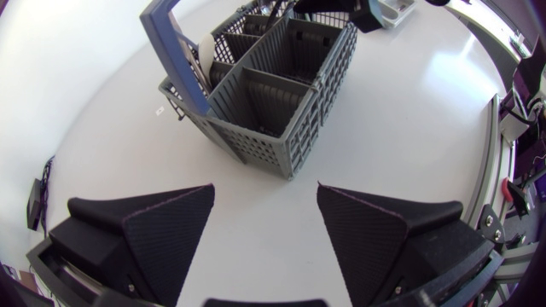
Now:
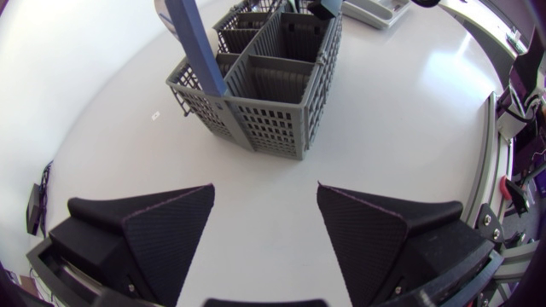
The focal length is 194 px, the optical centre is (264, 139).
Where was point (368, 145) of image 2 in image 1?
[373, 149]
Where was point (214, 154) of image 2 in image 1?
[212, 157]
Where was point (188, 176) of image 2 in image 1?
[185, 180]
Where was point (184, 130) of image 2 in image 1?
[180, 133]
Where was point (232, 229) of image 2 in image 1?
[230, 237]
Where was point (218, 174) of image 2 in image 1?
[215, 178]
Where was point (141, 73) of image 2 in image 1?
[139, 72]
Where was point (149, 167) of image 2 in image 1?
[145, 169]
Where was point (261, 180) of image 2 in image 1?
[261, 185]
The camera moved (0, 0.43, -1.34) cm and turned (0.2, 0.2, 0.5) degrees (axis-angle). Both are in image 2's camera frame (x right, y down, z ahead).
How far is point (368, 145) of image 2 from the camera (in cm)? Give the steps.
Same point in image 1: (373, 149)
Lens distortion: too large to triangulate
Depth by eye ≈ 22.8 cm
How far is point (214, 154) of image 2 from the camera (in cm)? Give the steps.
Same point in image 1: (212, 157)
Lens distortion: small
Corrected for the turn = (212, 157) rotated by (-0.2, -0.2, -0.5) degrees = (211, 158)
Parallax in y = 158 - 154 = 4 px, too small to triangulate
Depth by eye ≈ 26.7 cm
